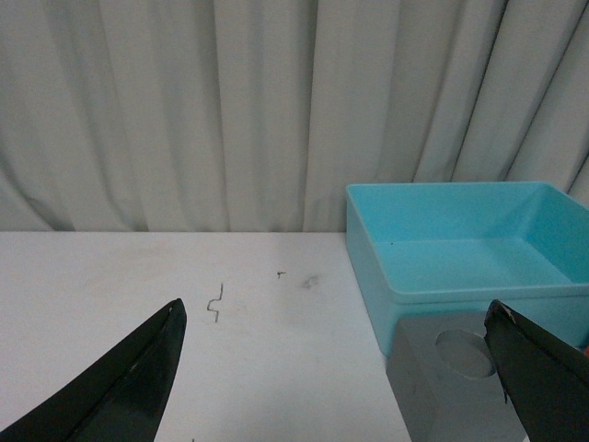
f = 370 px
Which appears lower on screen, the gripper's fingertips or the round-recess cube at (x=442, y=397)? the round-recess cube at (x=442, y=397)
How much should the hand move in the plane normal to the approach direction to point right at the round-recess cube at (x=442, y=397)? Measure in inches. right by 4.0 and down by 7.0
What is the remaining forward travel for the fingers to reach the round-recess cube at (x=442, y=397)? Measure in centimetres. 9.5
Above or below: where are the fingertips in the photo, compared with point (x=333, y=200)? below
